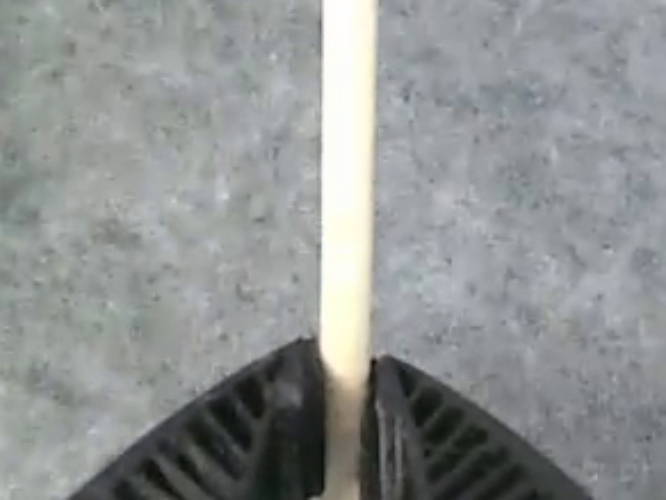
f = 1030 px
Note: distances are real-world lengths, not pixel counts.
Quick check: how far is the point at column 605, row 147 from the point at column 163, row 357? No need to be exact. Approximately 4 in.
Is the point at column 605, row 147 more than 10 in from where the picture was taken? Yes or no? No.
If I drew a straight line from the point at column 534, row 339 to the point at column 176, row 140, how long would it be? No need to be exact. Approximately 3 in.
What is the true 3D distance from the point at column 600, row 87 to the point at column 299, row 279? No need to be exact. Approximately 3 in.
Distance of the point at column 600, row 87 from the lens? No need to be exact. Approximately 8 in.
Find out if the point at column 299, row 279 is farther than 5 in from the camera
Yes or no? Yes.
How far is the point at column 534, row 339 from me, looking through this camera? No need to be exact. Approximately 7 in.
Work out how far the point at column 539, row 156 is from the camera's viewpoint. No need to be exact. Approximately 8 in.
